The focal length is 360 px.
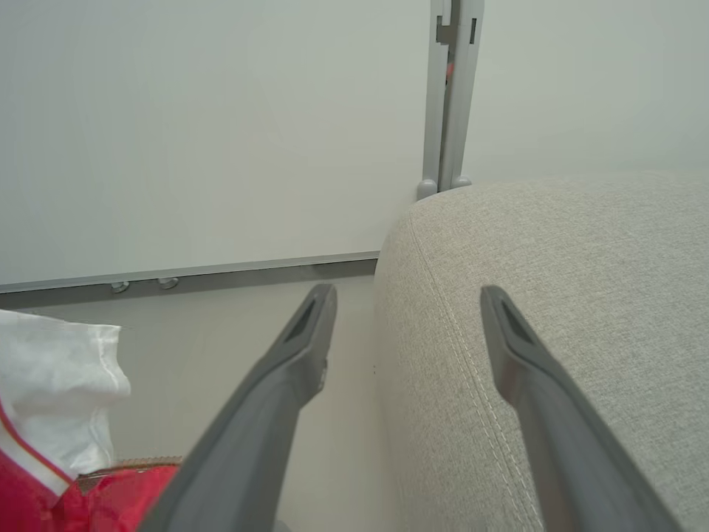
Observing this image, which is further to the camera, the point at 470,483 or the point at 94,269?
the point at 94,269

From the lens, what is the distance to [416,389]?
0.29 m

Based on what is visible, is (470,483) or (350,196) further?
(350,196)

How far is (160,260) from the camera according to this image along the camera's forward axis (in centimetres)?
81.2

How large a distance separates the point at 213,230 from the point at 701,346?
783 millimetres

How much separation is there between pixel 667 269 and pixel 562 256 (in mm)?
80

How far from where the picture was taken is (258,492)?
0.205ft

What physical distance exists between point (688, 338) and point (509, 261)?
13.7cm

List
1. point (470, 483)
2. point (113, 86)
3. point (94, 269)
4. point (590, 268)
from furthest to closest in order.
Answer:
point (94, 269), point (113, 86), point (590, 268), point (470, 483)

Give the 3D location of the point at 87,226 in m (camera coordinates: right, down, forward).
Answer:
(-0.520, -0.076, 0.758)

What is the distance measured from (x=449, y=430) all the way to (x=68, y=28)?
757 millimetres

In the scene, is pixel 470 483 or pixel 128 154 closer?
pixel 470 483

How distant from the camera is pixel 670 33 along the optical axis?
59.9 centimetres

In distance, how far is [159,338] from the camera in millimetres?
774

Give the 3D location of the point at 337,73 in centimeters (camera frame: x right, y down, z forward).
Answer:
(-2.5, -32.3, 63.1)

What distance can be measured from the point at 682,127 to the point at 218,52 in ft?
3.00

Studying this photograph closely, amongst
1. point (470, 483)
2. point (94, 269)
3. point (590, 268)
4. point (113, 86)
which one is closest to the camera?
point (470, 483)

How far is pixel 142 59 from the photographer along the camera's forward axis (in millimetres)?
608

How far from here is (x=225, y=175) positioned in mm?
717

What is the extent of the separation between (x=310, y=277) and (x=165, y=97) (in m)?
0.45

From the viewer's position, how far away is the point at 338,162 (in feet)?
2.35

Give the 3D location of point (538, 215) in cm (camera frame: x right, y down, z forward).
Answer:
(18.6, -5.2, 34.9)

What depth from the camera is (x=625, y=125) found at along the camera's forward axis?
69.1 centimetres
